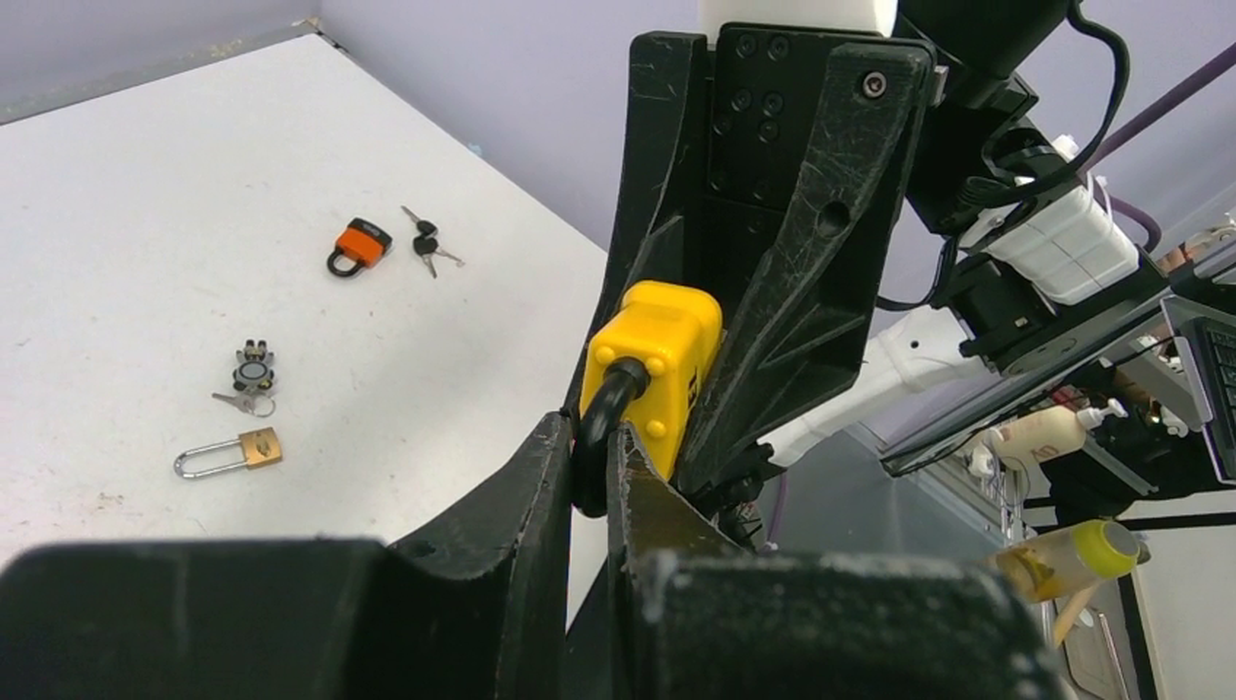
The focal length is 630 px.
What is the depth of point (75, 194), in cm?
57.7
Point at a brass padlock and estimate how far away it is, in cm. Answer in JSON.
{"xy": [260, 441], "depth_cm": 52.2}
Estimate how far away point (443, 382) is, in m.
0.64
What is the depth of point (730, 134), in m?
0.19
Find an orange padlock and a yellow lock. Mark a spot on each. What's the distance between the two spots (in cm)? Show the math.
Orange padlock: pixel (362, 244), depth ≈ 66.8 cm
Yellow lock: pixel (662, 331), depth ≈ 15.5 cm
Difference across the image ≈ 30.2 cm
Depth difference = 66.8 − 15.5 = 51.3 cm
Total distance = √(difference across the image² + depth difference²) = √(30.2² + 51.3²) = 59.5 cm
